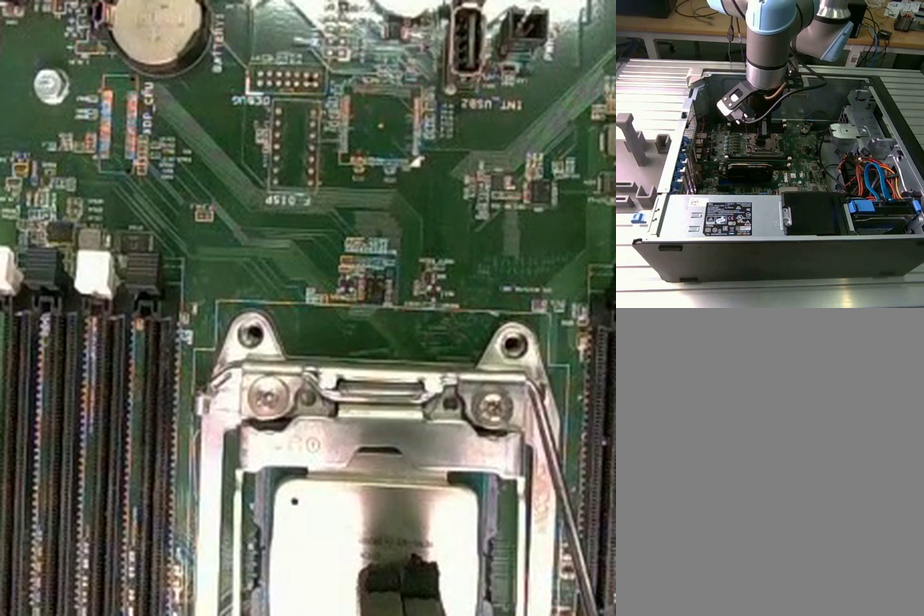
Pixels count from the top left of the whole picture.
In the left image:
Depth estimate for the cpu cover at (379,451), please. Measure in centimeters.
Somewhere near 16.6 cm.

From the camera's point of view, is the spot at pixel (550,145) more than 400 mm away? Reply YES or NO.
NO

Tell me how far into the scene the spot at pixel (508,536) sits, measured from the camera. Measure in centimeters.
It's 16.8 cm away.

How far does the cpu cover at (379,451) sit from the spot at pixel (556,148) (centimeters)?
My estimate is 7.4 cm.

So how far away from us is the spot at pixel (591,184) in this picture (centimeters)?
Estimated at 16.6 cm.

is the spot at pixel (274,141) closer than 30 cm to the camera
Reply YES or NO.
YES

